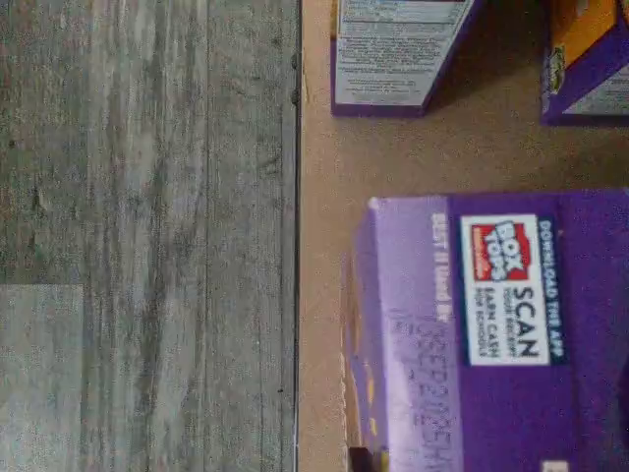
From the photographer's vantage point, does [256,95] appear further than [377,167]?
Yes

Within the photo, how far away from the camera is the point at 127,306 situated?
1.217ft

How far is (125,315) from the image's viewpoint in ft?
1.22

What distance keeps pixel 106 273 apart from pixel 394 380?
1.016ft

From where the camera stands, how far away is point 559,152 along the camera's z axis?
0.995ft

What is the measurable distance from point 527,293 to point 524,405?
18 millimetres

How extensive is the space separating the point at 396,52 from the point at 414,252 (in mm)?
141

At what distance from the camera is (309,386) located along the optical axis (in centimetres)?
30.1

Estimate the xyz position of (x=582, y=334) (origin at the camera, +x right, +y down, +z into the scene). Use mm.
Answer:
(43, 14, 98)

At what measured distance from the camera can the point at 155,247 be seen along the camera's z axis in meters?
0.37

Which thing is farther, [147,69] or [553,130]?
[147,69]

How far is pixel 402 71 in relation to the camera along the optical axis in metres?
0.24

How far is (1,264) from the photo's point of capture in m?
0.37

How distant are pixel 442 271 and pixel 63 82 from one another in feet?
1.16

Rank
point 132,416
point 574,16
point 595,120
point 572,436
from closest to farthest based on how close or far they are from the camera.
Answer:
point 572,436, point 574,16, point 595,120, point 132,416

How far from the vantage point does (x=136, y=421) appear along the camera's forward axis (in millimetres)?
367

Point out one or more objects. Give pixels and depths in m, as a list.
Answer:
- tan board [319,247]: 0.305 m

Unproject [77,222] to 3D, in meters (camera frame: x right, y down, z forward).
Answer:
(-0.154, -0.015, 0.374)
